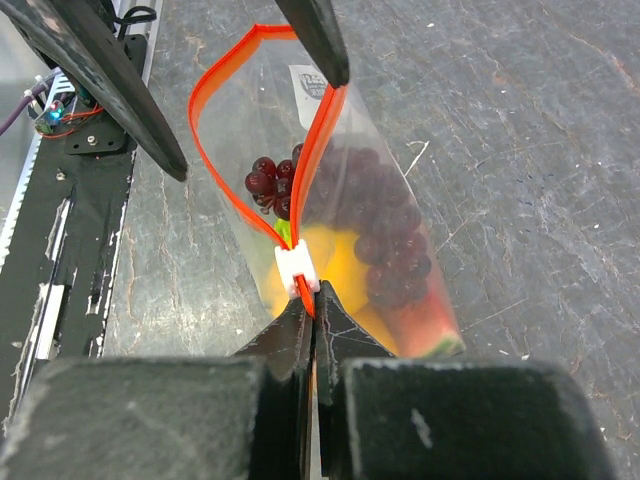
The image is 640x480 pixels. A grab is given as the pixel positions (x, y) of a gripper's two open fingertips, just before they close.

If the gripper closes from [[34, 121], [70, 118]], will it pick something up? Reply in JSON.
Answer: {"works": true}

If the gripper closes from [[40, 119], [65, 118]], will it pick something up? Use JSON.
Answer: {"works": true}

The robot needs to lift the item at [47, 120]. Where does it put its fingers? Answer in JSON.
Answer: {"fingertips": [[32, 122], [67, 124]]}

